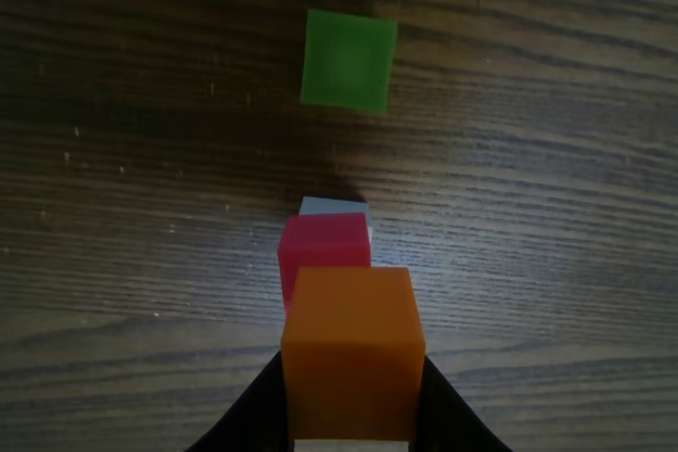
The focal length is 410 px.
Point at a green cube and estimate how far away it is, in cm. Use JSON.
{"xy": [348, 57], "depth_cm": 11.7}
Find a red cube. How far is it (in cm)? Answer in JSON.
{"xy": [325, 249], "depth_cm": 11.1}
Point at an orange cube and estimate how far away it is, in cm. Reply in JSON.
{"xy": [354, 352], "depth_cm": 7.8}
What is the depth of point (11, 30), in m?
0.138
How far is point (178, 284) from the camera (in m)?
0.173
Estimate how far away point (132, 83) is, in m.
0.145
